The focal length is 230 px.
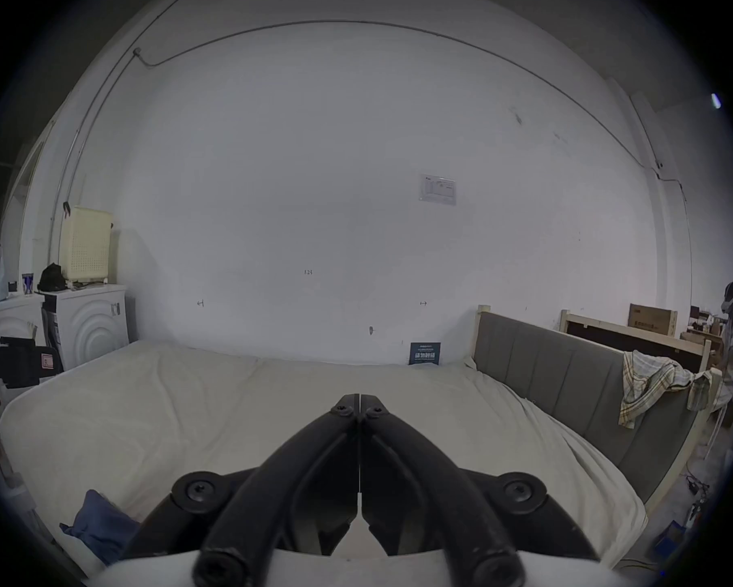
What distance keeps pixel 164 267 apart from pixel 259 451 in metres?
1.283

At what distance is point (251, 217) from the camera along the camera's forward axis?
109.7 cm

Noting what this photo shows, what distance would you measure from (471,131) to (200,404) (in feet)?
6.496

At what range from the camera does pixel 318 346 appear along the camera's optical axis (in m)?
1.172

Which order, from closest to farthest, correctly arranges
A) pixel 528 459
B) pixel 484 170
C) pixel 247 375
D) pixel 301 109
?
pixel 528 459 < pixel 247 375 < pixel 301 109 < pixel 484 170

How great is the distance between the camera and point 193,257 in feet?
3.528

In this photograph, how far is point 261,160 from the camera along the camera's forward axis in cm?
107.6

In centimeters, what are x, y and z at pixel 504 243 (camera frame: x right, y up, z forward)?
(84.8, 30.8, 123.9)

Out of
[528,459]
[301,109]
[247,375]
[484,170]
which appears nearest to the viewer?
[528,459]

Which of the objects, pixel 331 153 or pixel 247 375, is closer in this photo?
pixel 247 375

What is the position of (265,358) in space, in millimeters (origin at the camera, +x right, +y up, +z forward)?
(-517, -330, 1076)

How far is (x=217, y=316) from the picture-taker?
1.110m

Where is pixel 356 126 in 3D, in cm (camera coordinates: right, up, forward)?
(-4.9, 96.5, 110.9)

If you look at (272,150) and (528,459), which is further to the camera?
(272,150)

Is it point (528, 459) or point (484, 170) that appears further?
point (484, 170)

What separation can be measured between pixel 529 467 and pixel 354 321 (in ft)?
3.234

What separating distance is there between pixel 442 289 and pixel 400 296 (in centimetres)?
23.8

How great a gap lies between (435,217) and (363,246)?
43.2 cm

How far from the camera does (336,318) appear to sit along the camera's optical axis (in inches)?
46.19

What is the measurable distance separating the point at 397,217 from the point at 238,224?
865 millimetres

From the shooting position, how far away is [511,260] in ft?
4.103

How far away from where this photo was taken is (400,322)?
1.207 m

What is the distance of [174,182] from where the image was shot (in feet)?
3.343
